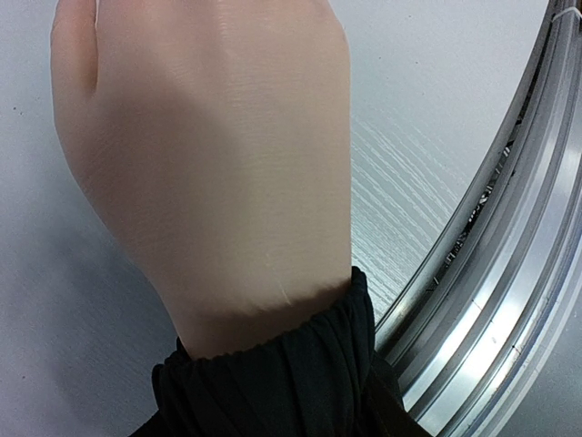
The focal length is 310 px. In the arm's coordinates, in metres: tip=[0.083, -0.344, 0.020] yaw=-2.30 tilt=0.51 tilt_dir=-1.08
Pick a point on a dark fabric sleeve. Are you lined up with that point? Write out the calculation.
Dark fabric sleeve: pixel (273, 382)
Spot straight below the gripper: (271, 350)
Error right in the picture ≈ -0.010 m
Error up in the picture ≈ 0.018 m, after correcting for the viewing angle (in raw pixels, the point is below the landing spot)
Picture right, in the arm's axes = (cos(yaw), sin(yaw)) = (cos(-2.30), sin(-2.30)) = (-0.666, -0.746)
Picture up, in the arm's axes = (-sin(yaw), cos(yaw)) = (0.746, -0.666)
Move = error right * picture right + error up * picture up = -0.010 * (-0.666, -0.746) + 0.018 * (0.746, -0.666) = (0.020, -0.005) m
Goal = tip + move = (0.083, -0.344) + (0.020, -0.005) = (0.103, -0.349) m
Length of the move = sqrt(0.020^2 + (-0.005)^2) = 0.021 m
Lined up (within 0.02 m)? 0.021 >= 0.02, so no
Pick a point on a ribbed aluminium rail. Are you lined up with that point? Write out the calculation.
Ribbed aluminium rail: pixel (491, 300)
Spot straight below the gripper: (271, 350)
Error right in the picture ≈ 0.100 m
Error up in the picture ≈ 0.013 m
Picture right, in the arm's axes = (cos(yaw), sin(yaw)) = (cos(-2.30), sin(-2.30)) = (-0.666, -0.746)
Picture up, in the arm's axes = (-sin(yaw), cos(yaw)) = (0.746, -0.666)
Move = error right * picture right + error up * picture up = 0.100 * (-0.666, -0.746) + 0.013 * (0.746, -0.666) = (-0.057, -0.083) m
Goal = tip + move = (0.083, -0.344) + (-0.057, -0.083) = (0.026, -0.427) m
Length of the move = sqrt((-0.057)^2 + (-0.083)^2) = 0.101 m
Lined up (within 0.02 m)? 0.101 >= 0.02, so no
